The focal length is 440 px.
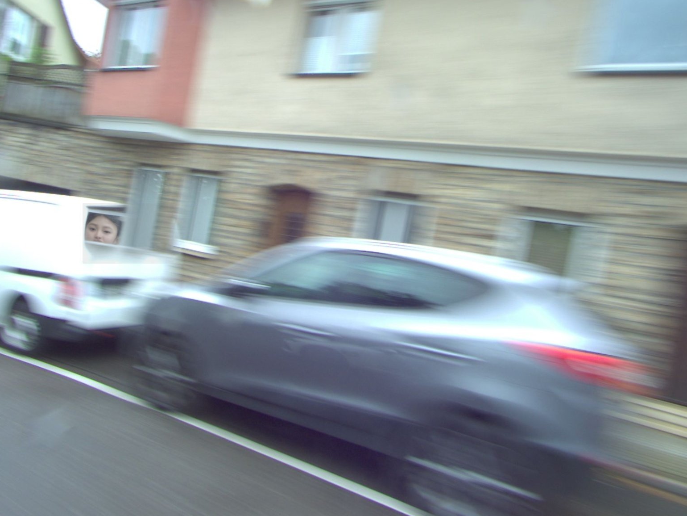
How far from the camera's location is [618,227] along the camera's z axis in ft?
18.3

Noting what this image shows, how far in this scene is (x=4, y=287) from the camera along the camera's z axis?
4926 millimetres

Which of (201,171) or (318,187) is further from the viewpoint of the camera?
(201,171)

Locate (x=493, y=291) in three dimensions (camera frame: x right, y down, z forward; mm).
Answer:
(987, 211, 2941)

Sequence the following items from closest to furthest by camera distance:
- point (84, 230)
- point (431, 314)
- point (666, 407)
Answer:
point (431, 314)
point (84, 230)
point (666, 407)

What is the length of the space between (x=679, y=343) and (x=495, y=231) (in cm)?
248

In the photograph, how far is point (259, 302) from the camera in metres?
3.46

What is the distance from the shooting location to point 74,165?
32.4 feet

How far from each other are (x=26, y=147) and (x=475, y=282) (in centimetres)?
1120

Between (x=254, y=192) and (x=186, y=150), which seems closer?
(x=254, y=192)

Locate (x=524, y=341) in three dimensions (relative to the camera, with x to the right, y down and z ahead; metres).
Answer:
(1.07, 0.48, 2.64)

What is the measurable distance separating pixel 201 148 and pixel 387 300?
6630 millimetres

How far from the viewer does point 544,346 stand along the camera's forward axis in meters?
2.59

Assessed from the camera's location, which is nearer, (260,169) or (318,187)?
(318,187)

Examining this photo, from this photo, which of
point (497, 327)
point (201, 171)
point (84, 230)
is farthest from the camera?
point (201, 171)

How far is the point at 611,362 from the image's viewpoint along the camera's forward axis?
2.50 meters

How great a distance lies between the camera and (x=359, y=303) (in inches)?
123

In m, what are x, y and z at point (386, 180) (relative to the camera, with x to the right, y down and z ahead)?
(0.66, -1.15, 6.89)

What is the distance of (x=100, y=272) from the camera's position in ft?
16.1

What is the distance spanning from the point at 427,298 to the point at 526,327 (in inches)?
25.0

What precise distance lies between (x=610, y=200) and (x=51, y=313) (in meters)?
6.67

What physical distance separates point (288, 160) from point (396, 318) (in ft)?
17.2

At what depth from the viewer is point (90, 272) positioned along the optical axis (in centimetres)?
478
